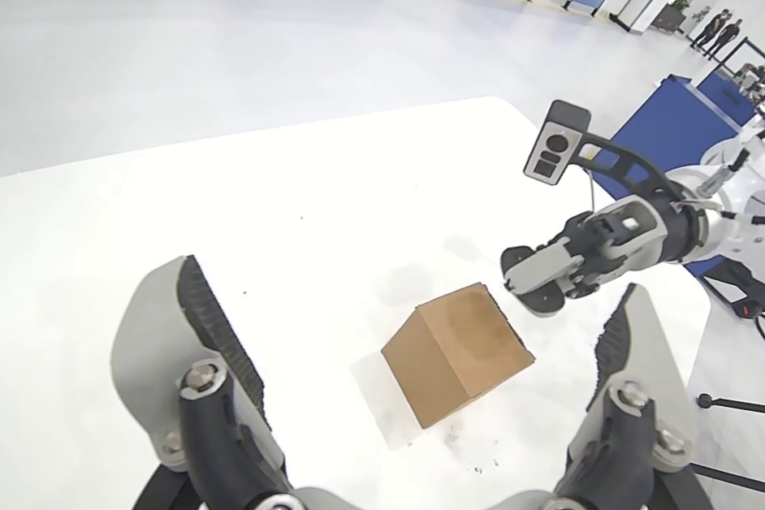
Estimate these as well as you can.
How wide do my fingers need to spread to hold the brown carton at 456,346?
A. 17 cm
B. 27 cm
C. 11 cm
C

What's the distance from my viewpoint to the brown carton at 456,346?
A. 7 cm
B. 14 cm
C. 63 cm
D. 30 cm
D

